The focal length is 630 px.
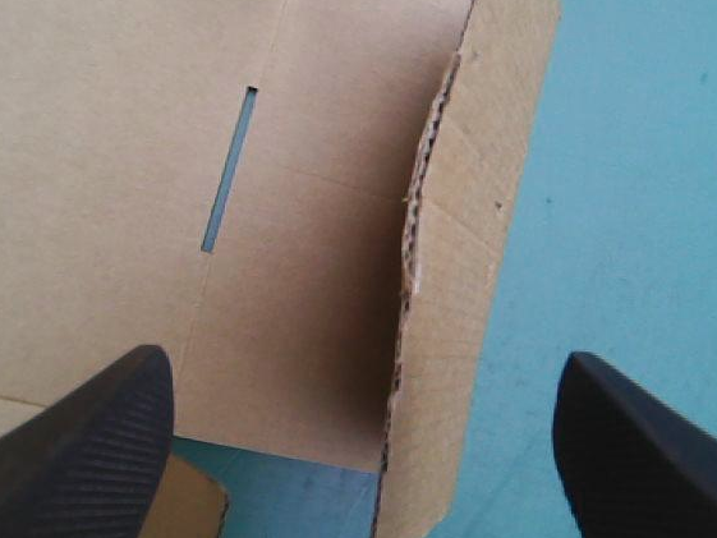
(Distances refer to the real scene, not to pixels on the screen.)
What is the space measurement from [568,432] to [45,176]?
0.179 metres

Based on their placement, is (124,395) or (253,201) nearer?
(124,395)

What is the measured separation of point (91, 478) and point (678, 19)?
0.272 metres

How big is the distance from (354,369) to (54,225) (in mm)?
112

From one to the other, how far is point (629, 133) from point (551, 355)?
0.310ft

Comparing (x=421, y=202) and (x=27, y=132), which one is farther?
(x=27, y=132)

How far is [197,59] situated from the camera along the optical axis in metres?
0.220

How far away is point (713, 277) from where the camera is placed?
10.05 inches

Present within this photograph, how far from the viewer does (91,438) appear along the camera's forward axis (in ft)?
0.295

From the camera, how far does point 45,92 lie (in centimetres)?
21.0

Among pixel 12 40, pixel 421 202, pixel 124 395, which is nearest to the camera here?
pixel 124 395

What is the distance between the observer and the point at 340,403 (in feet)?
0.735

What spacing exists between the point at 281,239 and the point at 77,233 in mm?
67

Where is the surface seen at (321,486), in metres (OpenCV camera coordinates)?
(-0.013, 0.074, 0.222)

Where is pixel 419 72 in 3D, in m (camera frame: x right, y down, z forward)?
(0.023, -0.074, 0.235)

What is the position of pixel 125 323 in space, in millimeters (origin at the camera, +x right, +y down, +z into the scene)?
(-77, 18, 212)

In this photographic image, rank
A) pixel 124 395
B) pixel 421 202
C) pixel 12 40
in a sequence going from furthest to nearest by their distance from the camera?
pixel 12 40
pixel 421 202
pixel 124 395

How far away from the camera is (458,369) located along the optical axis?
7.78 inches

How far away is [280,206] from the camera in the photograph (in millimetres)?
223

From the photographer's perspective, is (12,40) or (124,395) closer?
(124,395)

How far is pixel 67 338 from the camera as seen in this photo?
0.208 metres

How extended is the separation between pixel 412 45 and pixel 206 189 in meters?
0.094

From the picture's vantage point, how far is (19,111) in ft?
0.682
